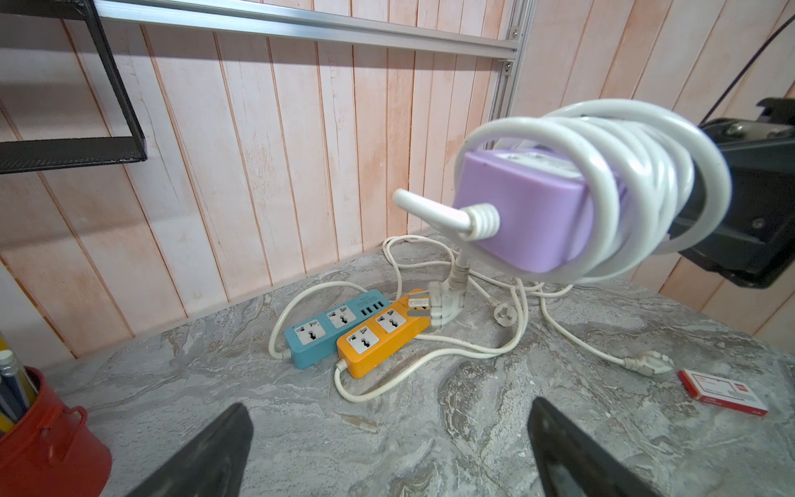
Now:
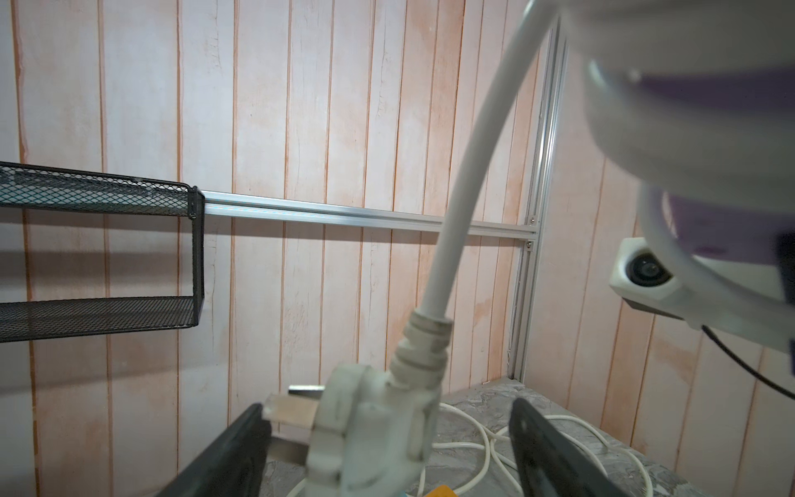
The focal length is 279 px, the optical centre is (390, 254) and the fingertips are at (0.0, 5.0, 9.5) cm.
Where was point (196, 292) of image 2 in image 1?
[132, 128]
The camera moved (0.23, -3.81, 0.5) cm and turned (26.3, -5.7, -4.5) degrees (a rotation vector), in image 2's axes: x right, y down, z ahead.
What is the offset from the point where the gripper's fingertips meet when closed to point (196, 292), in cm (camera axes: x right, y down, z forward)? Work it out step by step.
In image 1: (132, 128)
Lens distortion: small, but non-square pixels can throw off triangulation
Estimated depth ≈ 27.0 cm
Right of the camera ≈ -18.8 cm
Down from the camera ≈ 3.4 cm
From the fingertips = (right, down, depth) - fingertips = (-18.8, 3.4, 27.0) - (0.0, 5.0, 9.5) = (-18.8, -1.6, 17.5) cm
Would closing now pinch that exact spot? no
